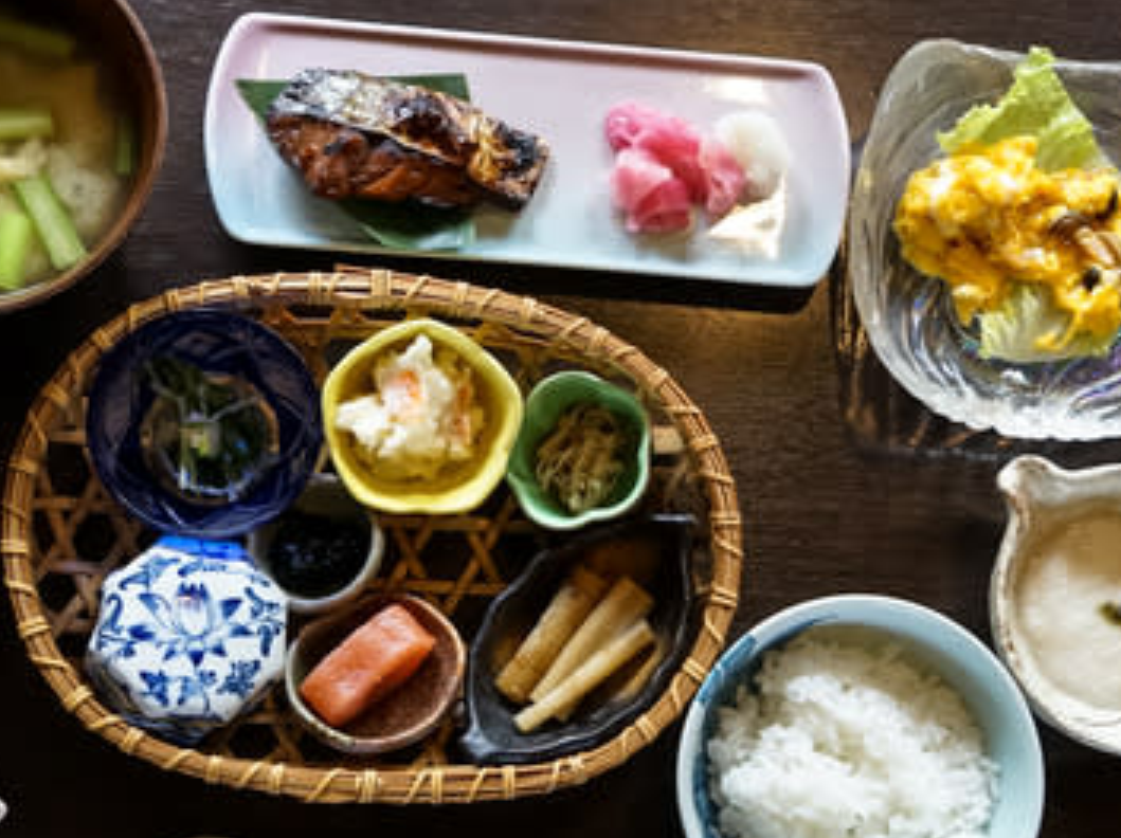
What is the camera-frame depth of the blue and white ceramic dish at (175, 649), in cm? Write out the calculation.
Opposite edges: (86, 641), (289, 641)
Physical size across the line of sight ≈ 6.2 cm
Apparent size = 289 - 86 = 203 px
Focal length ≈ 1520 px
Distance = focal length × physical size / apparent size = 1520 × 6.2 / 203 = 46.4 cm
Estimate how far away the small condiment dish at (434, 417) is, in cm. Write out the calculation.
Opposite edges: (322, 414), (522, 414)
Physical size across the line of sight ≈ 6.3 cm
Apparent size = 522 - 322 = 200 px
Distance = focal length × physical size / apparent size = 1520 × 6.3 / 200 = 47.9 cm
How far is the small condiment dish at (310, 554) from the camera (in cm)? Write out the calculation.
Opposite edges: (287, 606), (378, 519)
Physical size across the line of sight ≈ 4.2 cm
Apparent size = √((378 - 287)² + (606 - 519)²) = 126 px
Distance = focal length × physical size / apparent size = 1520 × 4.2 / 126 = 50.7 cm
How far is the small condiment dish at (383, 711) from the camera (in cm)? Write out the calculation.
Opposite edges: (284, 676), (464, 676)
Physical size across the line of sight ≈ 5.9 cm
Apparent size = 464 - 284 = 180 px
Distance = focal length × physical size / apparent size = 1520 × 5.9 / 180 = 49.8 cm
